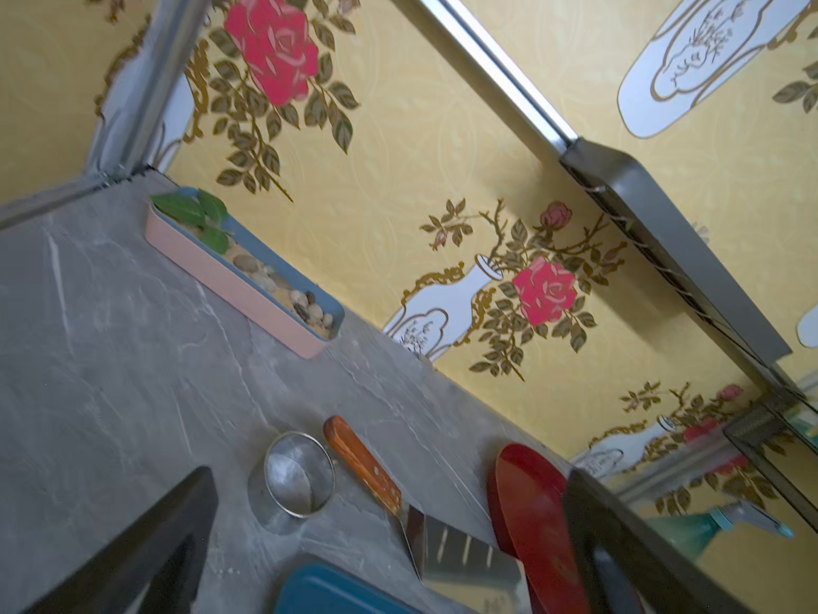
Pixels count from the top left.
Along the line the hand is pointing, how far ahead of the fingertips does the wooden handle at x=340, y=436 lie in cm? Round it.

about 18 cm

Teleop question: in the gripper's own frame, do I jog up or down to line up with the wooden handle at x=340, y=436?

down

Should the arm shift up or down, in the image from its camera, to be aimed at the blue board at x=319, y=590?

down

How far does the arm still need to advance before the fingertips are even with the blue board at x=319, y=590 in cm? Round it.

about 9 cm

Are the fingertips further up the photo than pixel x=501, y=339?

no

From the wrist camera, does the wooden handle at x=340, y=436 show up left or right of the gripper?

left

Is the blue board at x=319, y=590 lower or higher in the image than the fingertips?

lower

